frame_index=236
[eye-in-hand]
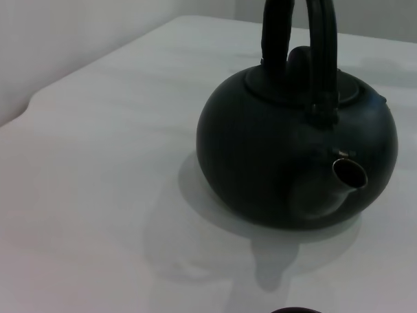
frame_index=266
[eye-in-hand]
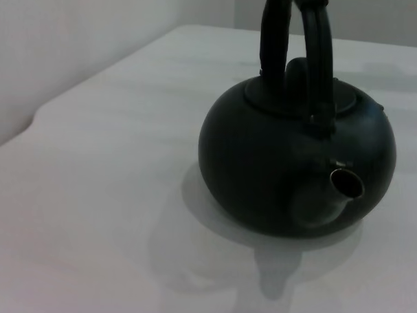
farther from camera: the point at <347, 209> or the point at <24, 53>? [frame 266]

point at <24, 53>

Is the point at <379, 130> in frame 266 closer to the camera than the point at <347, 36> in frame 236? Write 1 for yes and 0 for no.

1

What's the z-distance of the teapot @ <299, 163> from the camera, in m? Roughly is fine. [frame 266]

0.23

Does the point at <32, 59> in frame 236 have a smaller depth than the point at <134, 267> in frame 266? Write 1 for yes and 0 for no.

0

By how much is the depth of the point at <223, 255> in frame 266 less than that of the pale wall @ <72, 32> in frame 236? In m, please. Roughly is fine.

0.23

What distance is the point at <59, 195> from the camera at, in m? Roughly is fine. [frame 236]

0.31

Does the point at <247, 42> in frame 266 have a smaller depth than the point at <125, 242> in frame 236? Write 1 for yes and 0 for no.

0

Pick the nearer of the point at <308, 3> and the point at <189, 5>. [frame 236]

point at <308, 3>

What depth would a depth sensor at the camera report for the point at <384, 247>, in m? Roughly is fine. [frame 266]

0.28

